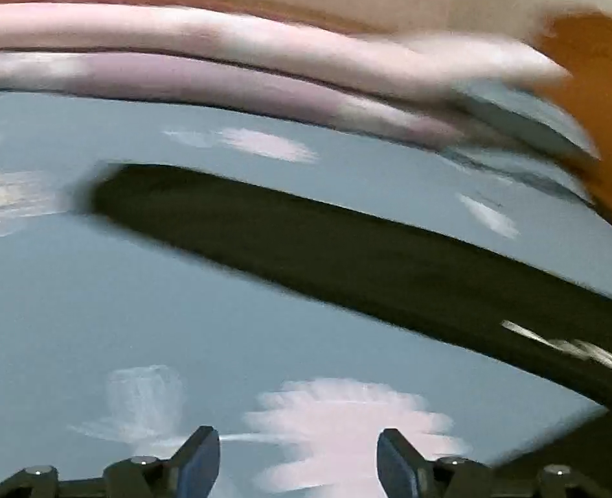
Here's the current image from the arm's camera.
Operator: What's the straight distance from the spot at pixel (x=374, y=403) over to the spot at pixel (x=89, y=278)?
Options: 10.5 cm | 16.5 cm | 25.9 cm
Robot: 25.9 cm
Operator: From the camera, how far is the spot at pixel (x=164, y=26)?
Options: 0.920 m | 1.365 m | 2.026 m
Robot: 0.920 m
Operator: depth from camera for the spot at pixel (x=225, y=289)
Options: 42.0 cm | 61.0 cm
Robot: 42.0 cm
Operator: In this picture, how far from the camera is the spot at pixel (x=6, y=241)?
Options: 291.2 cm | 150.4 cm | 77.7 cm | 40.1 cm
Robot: 40.1 cm
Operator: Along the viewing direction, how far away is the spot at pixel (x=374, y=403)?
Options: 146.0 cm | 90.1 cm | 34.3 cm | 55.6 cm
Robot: 34.3 cm
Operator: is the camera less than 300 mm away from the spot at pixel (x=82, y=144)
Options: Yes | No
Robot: No
